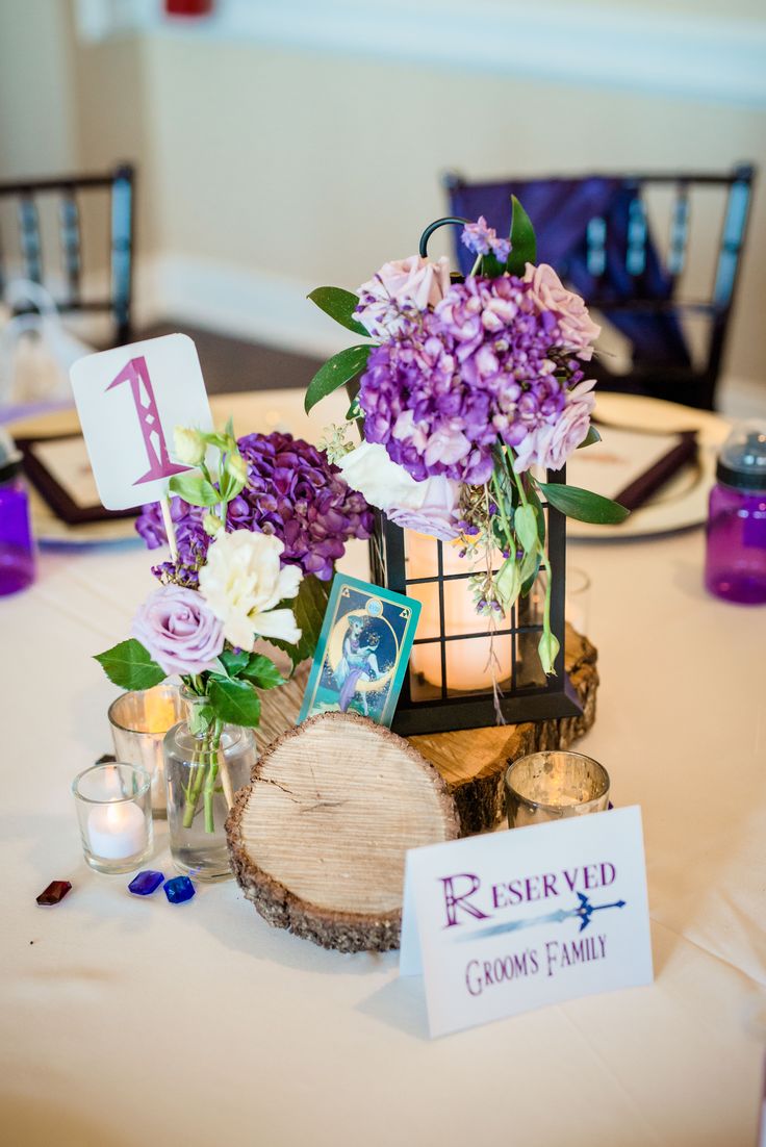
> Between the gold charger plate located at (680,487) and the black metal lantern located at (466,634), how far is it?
462 millimeters
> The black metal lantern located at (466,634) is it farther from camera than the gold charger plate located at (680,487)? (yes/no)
no
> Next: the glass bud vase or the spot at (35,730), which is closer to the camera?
the glass bud vase
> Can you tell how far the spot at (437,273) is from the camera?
936 millimeters
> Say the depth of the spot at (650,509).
1451 millimeters
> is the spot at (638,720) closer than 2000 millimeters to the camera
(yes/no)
yes
